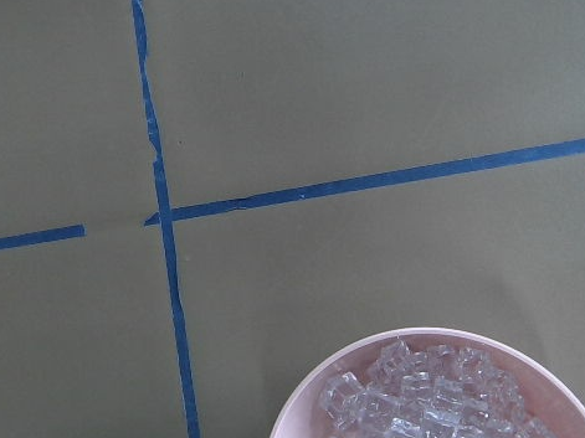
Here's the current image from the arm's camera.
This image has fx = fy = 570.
* **est. distance the spot at pixel column 333, row 13 to the spot at pixel column 497, row 258 (mm):** 224
* **the spot at pixel column 400, row 6 depth estimate (mm):** 431
* **direct distance the spot at pixel column 323, row 53–the spot at pixel column 121, row 436 (mm):** 349
* **camera range to the spot at pixel column 497, row 258 (mm):** 422
* **the spot at pixel column 385, row 6 to the spot at pixel column 4, row 147 straight line (mm):** 342
